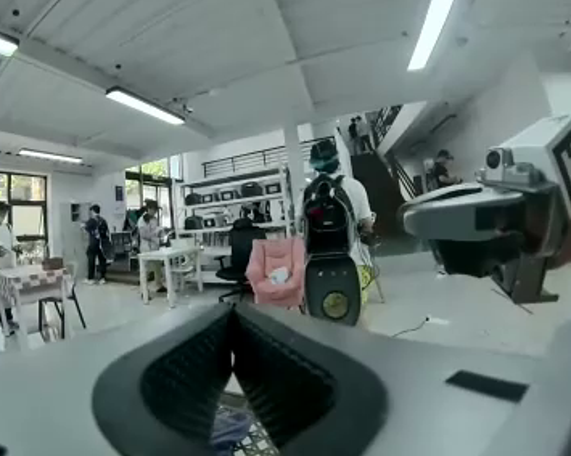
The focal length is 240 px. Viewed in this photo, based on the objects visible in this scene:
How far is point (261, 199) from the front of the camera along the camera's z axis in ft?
12.04

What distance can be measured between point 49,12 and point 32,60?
468 millimetres

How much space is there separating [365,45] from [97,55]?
2770 millimetres

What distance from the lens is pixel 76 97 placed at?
1.98 meters

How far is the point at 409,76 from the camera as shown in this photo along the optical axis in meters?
3.15

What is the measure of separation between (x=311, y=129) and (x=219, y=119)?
7.769 feet

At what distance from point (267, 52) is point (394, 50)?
159.7cm

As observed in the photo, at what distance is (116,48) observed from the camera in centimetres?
152.1

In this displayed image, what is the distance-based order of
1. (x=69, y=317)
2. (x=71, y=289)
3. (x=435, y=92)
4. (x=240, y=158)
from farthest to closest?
(x=240, y=158) → (x=435, y=92) → (x=69, y=317) → (x=71, y=289)

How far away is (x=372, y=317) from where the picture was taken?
8.256 feet

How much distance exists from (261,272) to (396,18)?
3.08 metres

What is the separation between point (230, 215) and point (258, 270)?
1.49 m

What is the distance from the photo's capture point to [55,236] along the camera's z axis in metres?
3.75

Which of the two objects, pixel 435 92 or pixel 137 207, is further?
pixel 137 207

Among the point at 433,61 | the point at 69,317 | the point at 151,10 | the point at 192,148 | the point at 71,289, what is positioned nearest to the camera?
the point at 151,10

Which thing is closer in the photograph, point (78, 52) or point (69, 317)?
point (78, 52)

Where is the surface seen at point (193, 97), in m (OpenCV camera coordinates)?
(-1.075, -1.589, 2.508)

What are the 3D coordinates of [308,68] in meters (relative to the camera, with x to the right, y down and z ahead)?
(0.354, -1.957, 2.642)

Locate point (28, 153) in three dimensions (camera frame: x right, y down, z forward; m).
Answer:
(-4.190, -1.090, 2.472)

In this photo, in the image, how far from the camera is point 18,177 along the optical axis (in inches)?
120.36

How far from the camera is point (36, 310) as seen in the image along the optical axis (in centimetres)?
238.6

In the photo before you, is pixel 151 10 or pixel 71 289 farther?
pixel 71 289

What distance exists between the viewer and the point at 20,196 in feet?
10.26
